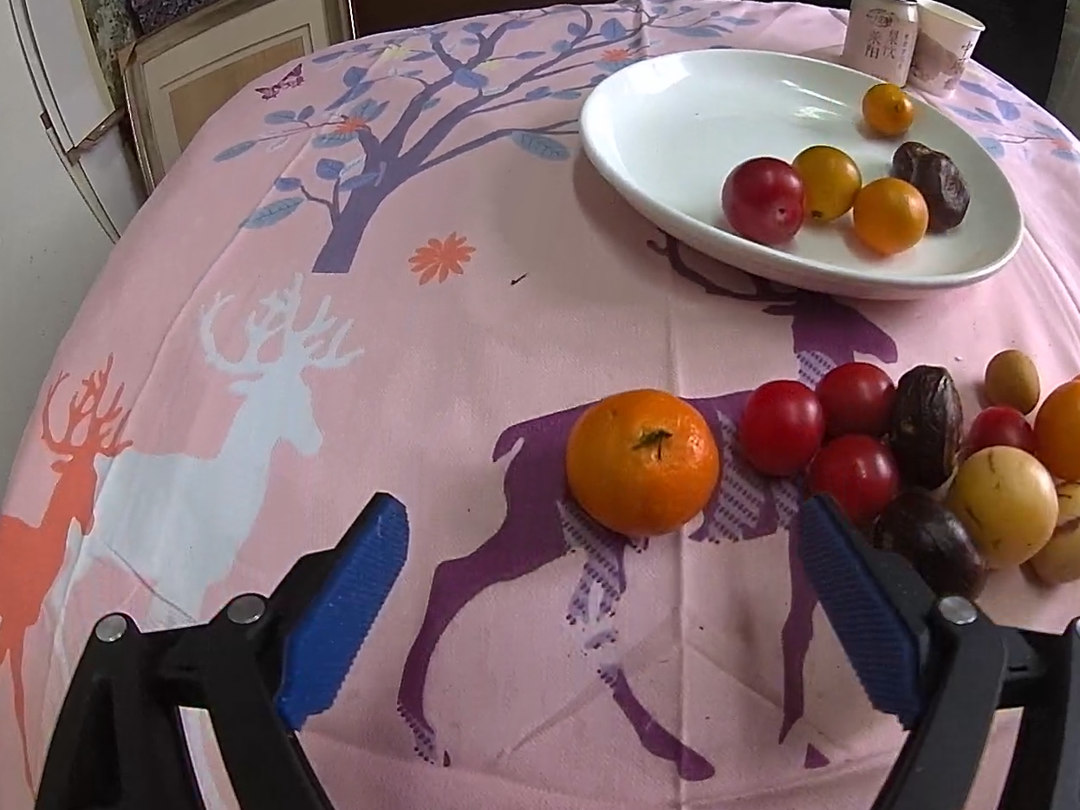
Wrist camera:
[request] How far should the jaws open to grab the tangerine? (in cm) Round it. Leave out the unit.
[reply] 5
